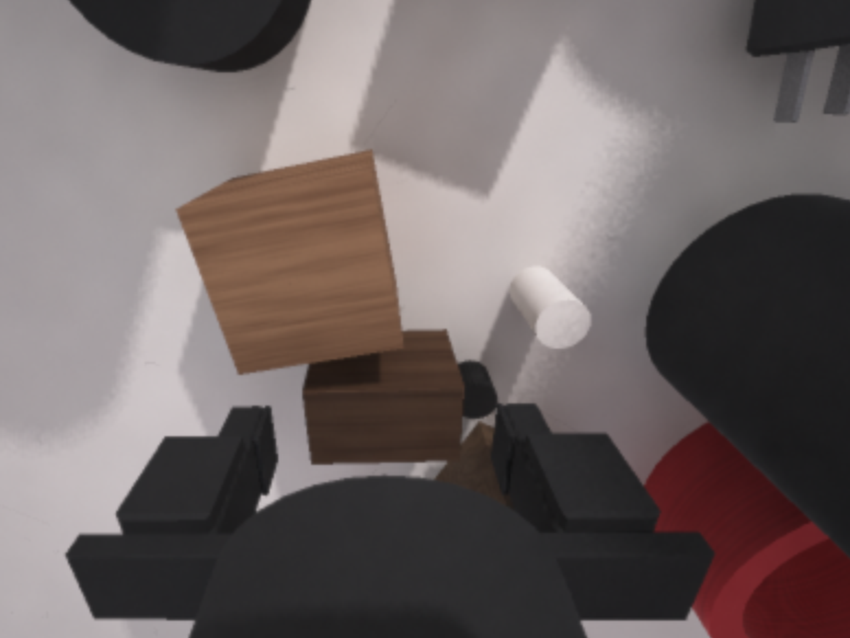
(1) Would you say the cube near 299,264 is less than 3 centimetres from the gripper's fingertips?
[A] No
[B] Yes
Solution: A
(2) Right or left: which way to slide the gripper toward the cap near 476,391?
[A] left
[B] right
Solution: B
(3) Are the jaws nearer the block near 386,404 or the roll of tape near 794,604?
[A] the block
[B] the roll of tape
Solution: A
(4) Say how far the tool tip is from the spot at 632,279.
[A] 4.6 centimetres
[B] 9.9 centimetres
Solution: B
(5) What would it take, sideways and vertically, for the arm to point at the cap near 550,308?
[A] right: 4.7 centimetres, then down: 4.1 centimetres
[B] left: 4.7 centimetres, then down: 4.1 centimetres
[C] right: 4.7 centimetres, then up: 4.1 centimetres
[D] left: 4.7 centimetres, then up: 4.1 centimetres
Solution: C
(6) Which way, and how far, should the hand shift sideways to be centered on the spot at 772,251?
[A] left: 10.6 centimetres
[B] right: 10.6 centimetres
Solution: B
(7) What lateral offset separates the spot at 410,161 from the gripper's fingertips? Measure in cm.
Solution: Right: 0.8 centimetres.
